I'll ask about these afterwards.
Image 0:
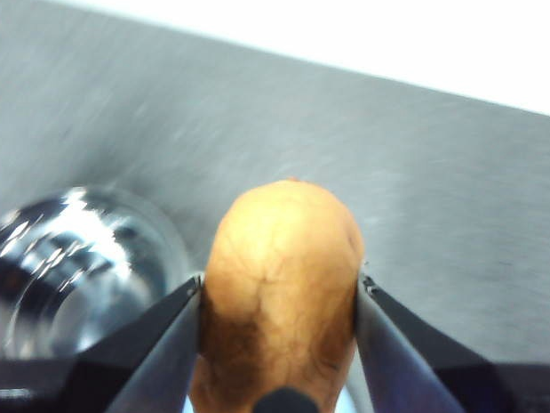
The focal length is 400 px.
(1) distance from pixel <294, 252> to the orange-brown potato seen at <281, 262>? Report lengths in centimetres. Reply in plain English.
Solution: I'd say 0.5 cm.
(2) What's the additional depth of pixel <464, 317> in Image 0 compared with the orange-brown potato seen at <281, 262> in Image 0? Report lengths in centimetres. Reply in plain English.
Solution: It's 40.0 cm farther away.
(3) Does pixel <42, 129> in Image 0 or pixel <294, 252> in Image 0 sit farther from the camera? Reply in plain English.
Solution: I think pixel <42, 129> in Image 0.
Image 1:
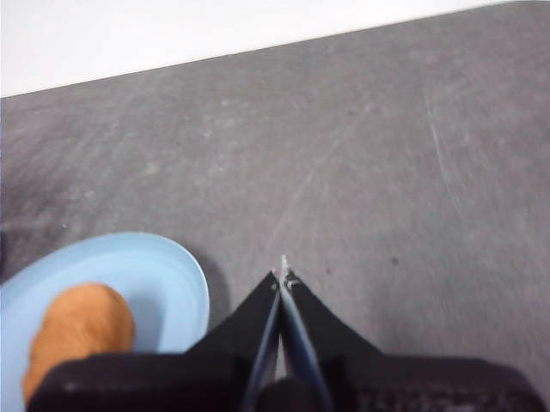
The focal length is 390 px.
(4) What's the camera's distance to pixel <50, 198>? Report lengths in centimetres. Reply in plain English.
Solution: Somewhere near 45.8 cm.
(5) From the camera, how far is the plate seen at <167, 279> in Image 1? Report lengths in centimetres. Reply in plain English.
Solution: It's roughly 32.3 cm from the lens.
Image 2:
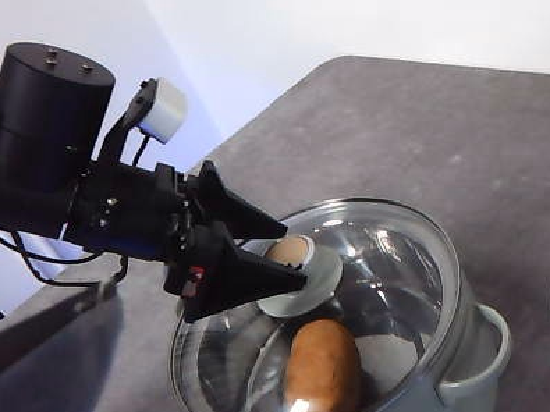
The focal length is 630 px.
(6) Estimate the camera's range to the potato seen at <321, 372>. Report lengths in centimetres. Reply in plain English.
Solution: About 48.4 cm.
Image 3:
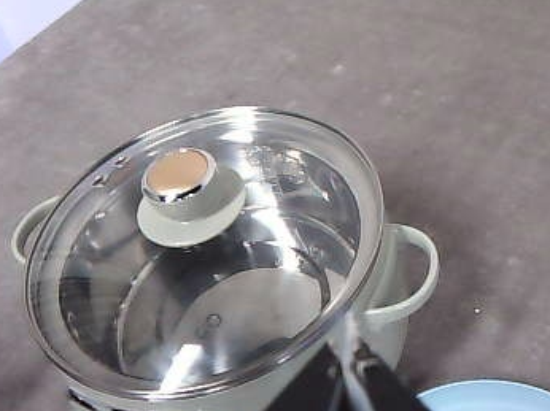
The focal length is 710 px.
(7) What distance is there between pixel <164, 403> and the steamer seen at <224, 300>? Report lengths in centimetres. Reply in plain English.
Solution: Close to 18.6 cm.
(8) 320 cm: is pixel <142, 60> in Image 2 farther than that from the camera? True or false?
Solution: False.
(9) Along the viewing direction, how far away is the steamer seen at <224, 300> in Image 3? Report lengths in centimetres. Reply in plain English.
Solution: About 58.5 cm from the camera.
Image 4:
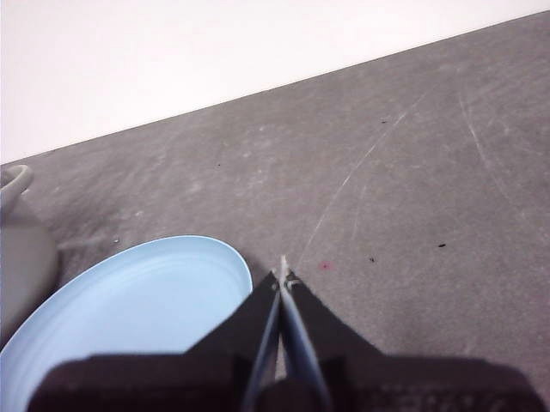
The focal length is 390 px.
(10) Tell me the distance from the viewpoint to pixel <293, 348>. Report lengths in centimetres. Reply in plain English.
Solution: The depth is 9.8 cm.
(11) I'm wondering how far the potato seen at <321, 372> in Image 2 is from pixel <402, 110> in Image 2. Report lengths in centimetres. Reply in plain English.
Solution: About 52.9 cm.
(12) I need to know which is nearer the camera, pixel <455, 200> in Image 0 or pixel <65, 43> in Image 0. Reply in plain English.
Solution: Pixel <455, 200> in Image 0 is closest.
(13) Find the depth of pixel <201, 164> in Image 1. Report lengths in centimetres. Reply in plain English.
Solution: Roughly 45.7 cm from the viewpoint.
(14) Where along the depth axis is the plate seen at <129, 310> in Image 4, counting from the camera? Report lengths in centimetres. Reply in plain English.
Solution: Depth: 32.4 cm.
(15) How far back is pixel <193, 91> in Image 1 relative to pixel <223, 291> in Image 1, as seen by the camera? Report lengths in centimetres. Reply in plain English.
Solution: The gap is 30.8 cm.
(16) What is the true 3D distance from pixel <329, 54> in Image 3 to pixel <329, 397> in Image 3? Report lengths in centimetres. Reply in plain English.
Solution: Close to 73.4 cm.
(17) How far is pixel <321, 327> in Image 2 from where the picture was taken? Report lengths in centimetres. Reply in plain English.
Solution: Maybe 51.6 cm.
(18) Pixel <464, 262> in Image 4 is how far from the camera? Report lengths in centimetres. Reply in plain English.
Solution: Pixel <464, 262> in Image 4 sits about 27.3 cm away.
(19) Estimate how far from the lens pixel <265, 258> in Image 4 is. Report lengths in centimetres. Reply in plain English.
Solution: The depth is 33.9 cm.
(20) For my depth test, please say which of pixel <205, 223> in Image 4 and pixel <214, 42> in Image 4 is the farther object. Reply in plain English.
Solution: It would be pixel <214, 42> in Image 4.
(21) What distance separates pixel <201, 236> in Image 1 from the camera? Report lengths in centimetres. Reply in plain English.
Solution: Depth: 36.6 cm.
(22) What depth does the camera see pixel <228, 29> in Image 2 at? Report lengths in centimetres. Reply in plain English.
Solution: Looks like 141.6 cm.
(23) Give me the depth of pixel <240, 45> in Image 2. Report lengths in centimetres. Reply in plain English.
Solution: 143.1 cm from the camera.
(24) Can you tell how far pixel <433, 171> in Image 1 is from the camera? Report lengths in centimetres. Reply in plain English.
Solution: Roughly 37.5 cm.
